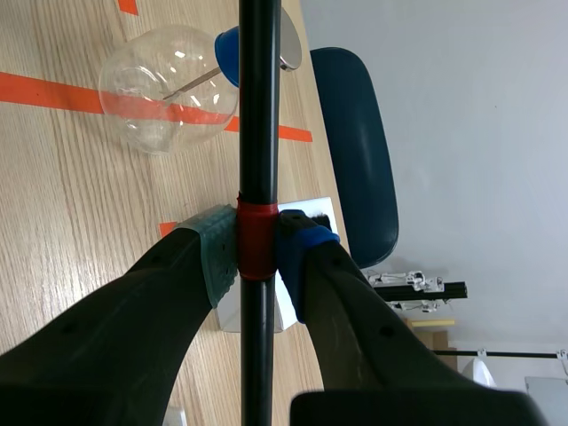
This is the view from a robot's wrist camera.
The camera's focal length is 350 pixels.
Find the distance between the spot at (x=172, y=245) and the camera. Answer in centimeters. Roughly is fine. 9 cm
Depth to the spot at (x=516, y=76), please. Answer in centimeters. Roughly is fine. 127 cm
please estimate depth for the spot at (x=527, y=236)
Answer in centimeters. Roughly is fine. 158 cm
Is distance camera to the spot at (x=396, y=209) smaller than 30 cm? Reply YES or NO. NO
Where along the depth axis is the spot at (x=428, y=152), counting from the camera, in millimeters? 1544 mm
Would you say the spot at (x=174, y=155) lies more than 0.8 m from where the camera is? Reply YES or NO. NO
